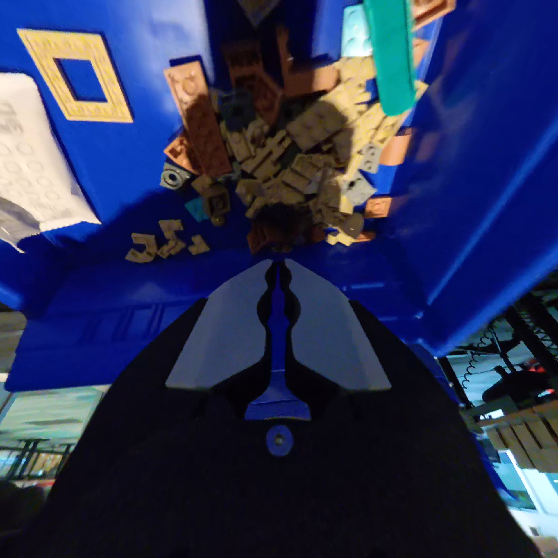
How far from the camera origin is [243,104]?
11.0 cm

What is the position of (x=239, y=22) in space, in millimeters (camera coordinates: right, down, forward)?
(-17, -111, 102)

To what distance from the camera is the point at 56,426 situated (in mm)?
3914

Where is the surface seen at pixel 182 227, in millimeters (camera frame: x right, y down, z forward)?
(-73, -39, 179)

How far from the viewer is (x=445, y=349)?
13.9cm

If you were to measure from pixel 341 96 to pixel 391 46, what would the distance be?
0.027 meters

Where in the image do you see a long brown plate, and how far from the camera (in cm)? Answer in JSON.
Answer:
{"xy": [199, 130], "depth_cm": 12.3}

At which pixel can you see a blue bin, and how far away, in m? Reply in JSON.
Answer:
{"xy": [471, 187], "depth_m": 0.105}

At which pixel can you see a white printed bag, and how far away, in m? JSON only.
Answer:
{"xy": [33, 169], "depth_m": 0.128}

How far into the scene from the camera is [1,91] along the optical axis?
0.108 meters

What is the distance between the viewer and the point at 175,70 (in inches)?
4.10

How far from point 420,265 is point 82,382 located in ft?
0.742

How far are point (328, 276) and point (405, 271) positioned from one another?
0.176 feet

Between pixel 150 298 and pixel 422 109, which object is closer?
pixel 422 109

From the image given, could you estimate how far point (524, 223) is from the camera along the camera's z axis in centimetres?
8.7

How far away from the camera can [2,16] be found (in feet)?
0.317

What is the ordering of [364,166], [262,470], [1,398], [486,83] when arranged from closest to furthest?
1. [262,470]
2. [486,83]
3. [364,166]
4. [1,398]

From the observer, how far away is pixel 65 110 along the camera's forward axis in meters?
0.117

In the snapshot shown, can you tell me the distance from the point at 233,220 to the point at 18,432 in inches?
252.29

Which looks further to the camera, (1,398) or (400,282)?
(1,398)
